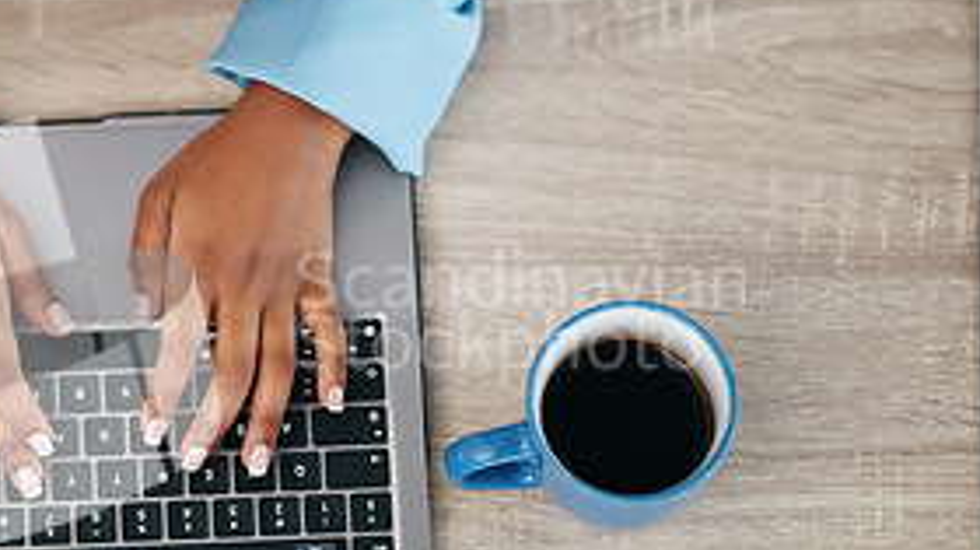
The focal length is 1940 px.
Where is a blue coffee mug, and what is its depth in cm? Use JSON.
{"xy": [530, 436], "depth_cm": 75.2}
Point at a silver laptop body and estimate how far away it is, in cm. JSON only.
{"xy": [96, 292], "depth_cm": 81.9}
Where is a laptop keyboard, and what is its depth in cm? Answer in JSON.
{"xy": [82, 495], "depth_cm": 80.4}
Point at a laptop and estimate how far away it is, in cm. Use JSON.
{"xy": [103, 513], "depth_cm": 80.2}
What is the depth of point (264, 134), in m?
0.829
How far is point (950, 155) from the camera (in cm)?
83.5
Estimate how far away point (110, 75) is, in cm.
84.3
